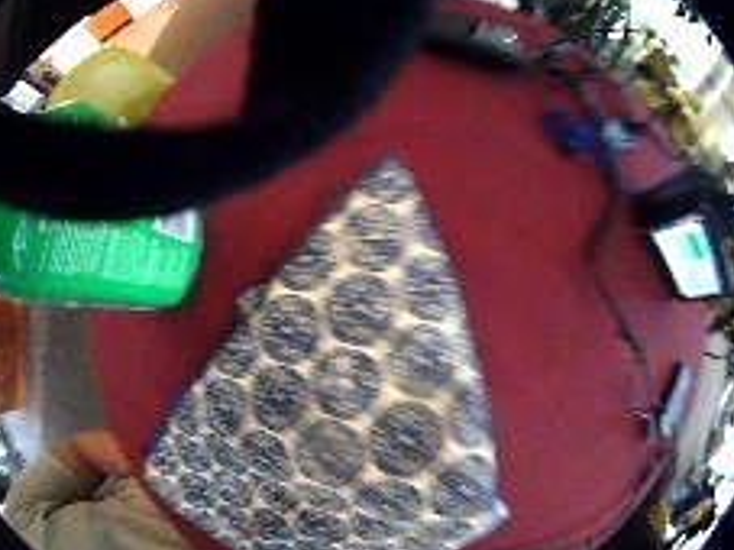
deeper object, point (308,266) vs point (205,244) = point (205,244)
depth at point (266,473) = 11.8 centimeters
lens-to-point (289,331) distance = 13.4 centimeters
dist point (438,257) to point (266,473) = 17.4 centimeters
